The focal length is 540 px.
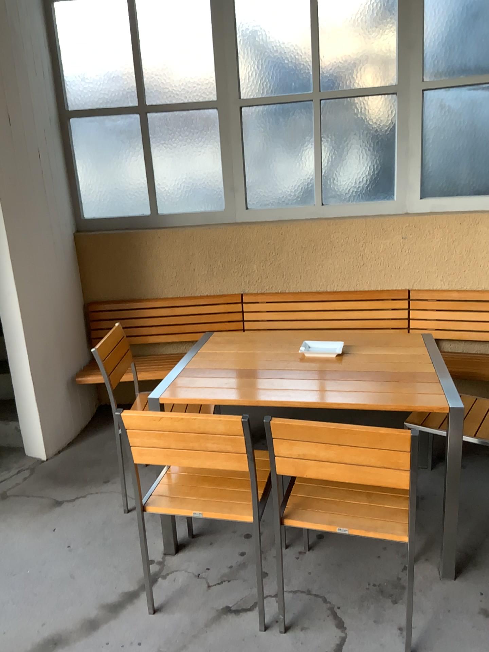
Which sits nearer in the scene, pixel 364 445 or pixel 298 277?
pixel 364 445

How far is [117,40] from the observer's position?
3504 millimetres

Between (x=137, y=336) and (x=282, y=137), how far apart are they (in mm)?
1649

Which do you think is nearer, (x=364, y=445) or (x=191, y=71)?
(x=364, y=445)

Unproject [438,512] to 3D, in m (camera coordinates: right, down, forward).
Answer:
(0.82, 0.81, 2.29)

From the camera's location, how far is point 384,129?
3.45 meters

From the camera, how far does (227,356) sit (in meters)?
2.63

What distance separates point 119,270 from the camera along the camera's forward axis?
12.1 ft

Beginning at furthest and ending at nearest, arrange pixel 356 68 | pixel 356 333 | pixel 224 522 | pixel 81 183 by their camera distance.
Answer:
pixel 81 183 → pixel 356 68 → pixel 356 333 → pixel 224 522

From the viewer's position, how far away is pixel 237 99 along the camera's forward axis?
11.6ft

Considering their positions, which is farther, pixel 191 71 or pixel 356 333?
pixel 191 71

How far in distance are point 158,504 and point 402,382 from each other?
42.1 inches

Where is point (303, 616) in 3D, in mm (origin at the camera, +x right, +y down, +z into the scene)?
(219, 1090, 1994)

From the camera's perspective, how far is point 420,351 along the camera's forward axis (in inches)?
98.2

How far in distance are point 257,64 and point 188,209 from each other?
3.38 ft

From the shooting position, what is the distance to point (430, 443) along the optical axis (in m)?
2.16

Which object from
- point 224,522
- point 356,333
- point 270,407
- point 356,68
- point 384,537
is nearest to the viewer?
point 384,537

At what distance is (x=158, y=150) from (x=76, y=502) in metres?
2.27

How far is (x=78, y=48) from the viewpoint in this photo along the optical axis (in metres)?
3.50

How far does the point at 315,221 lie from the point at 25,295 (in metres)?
1.84

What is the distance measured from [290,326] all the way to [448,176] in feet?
4.49

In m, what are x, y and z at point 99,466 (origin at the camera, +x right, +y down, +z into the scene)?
(-0.83, 0.85, 3.13)

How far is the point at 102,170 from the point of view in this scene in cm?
371
